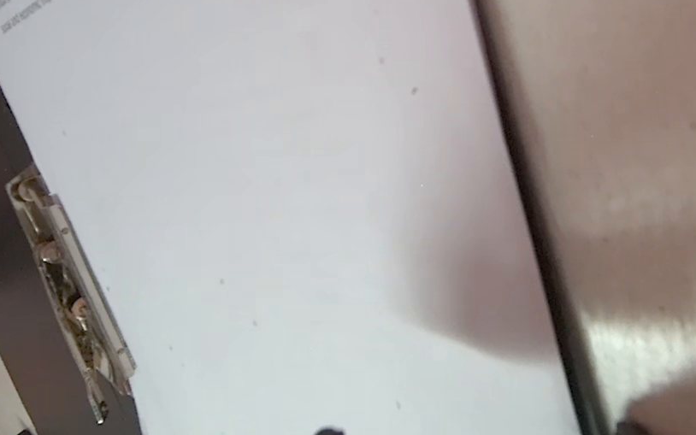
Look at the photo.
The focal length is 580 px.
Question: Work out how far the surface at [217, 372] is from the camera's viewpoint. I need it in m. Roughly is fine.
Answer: 0.20m

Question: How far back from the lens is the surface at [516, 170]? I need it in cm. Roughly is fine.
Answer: 9cm

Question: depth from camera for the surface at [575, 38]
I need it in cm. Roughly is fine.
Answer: 7cm

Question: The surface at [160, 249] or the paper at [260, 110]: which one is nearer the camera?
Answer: the paper at [260, 110]

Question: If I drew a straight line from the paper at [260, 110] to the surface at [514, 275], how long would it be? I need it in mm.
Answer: 62mm

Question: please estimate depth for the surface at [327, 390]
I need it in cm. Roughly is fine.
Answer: 15cm

